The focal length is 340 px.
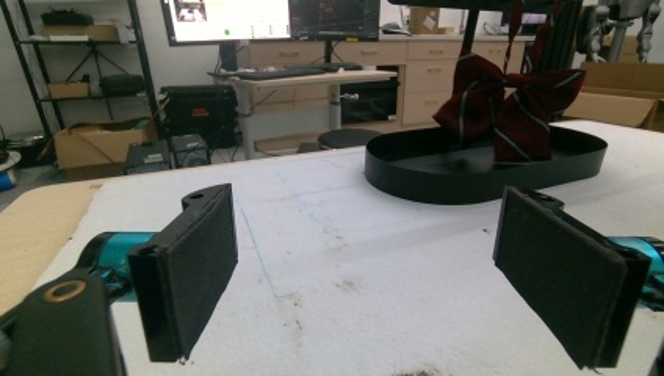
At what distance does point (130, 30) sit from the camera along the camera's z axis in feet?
8.217

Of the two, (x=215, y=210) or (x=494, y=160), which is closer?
(x=215, y=210)

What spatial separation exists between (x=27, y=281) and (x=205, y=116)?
2.561 meters

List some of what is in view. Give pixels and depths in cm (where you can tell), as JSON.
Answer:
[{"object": "bow tie", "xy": [508, 110]}, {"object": "tray", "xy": [415, 179], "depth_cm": 31.2}]

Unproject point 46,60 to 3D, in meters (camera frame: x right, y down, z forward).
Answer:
(-2.200, -0.984, 2.594)

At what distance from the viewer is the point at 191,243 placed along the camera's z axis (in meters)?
0.072

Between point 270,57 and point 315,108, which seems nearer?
point 315,108

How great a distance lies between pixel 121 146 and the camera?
2199 mm

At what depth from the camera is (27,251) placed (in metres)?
0.286

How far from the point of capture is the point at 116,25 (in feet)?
7.960

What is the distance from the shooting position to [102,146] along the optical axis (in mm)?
2185

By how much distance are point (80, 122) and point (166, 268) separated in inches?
130.40

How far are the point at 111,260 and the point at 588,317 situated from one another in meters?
0.099

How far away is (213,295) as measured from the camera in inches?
3.24

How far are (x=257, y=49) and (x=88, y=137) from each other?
4.122 feet

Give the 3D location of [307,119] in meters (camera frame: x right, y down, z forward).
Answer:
(-0.153, -0.426, 2.121)

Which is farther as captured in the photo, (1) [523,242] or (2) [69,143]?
(2) [69,143]

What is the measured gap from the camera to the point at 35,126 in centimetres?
258.4
